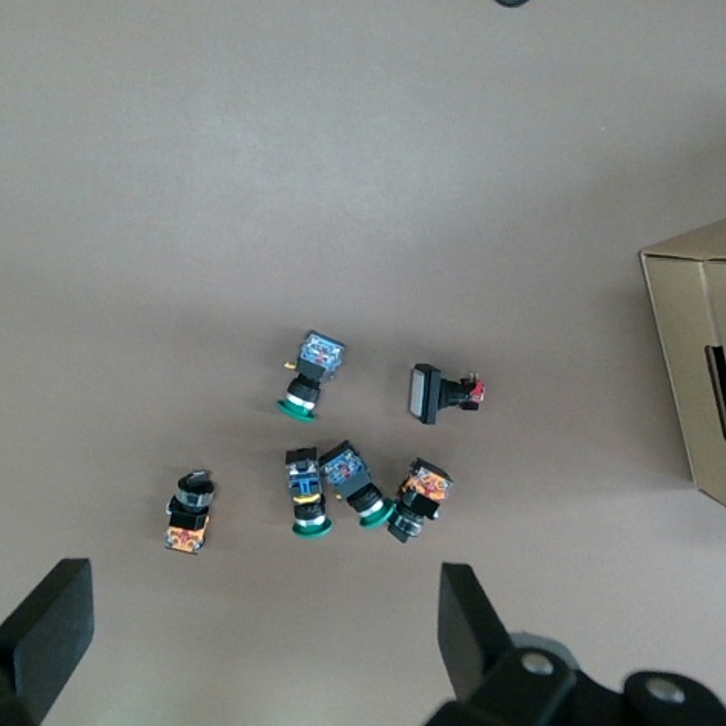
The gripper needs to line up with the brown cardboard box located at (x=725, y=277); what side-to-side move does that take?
Best guess: 316 mm right.

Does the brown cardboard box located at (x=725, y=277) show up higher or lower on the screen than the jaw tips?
The brown cardboard box located at (x=725, y=277) is higher in the camera image.

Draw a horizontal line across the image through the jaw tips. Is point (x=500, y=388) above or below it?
Point (x=500, y=388) appears above the jaw tips in the image.

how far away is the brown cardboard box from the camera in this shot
Roughly 429 mm.

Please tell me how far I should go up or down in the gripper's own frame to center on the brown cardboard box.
Around 89 mm up, I think.

